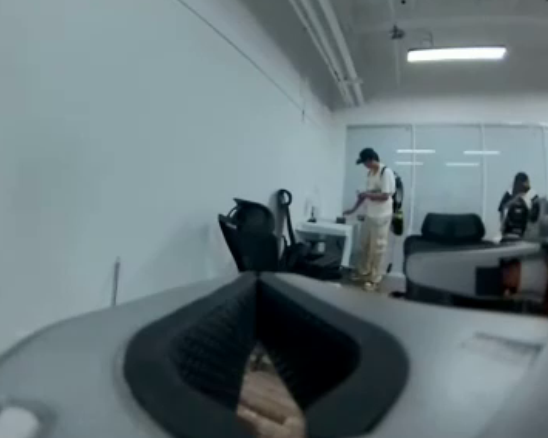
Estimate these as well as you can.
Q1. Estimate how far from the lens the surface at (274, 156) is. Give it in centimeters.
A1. 228.8

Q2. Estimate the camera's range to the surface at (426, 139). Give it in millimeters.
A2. 3558

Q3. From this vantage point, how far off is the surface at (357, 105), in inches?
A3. 152.0

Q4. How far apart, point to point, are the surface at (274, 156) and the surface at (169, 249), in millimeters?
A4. 1404

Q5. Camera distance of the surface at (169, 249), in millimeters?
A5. 1347

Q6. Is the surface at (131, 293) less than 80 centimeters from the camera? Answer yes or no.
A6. no

